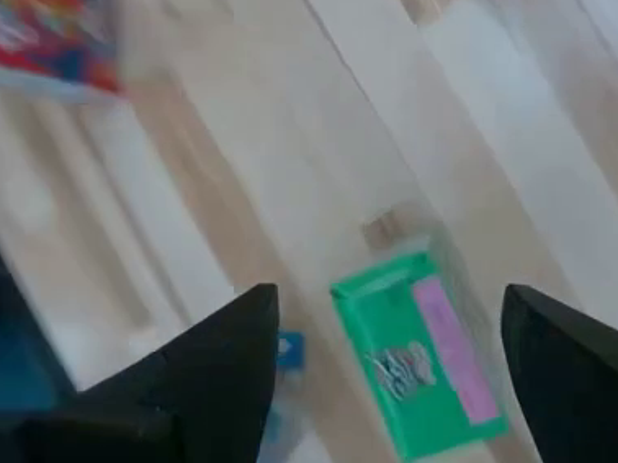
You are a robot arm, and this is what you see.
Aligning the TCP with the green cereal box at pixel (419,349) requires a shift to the right.
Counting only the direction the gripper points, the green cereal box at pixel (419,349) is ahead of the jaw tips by 2.4 inches.
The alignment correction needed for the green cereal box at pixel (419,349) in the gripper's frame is 0.6 inches right and 2.0 inches down.
